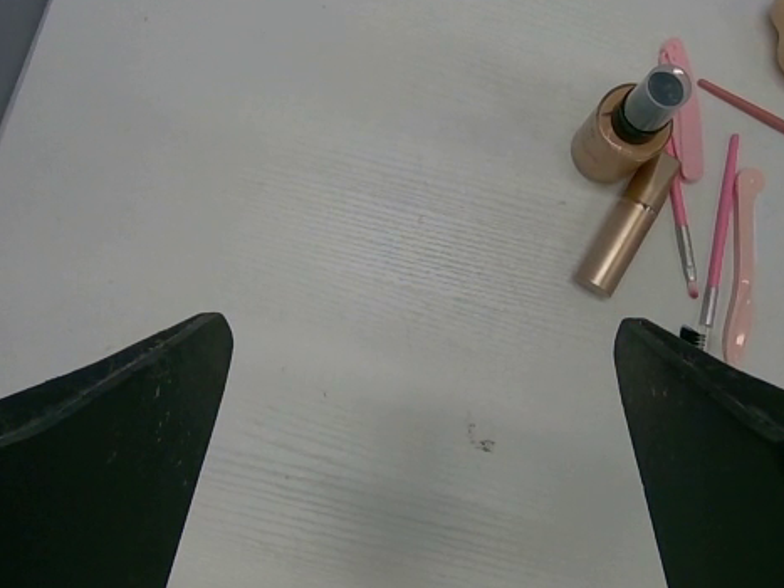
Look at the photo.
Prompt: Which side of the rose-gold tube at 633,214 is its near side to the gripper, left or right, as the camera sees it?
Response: left

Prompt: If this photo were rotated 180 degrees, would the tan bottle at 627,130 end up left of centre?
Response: yes

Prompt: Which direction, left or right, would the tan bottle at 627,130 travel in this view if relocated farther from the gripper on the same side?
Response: right

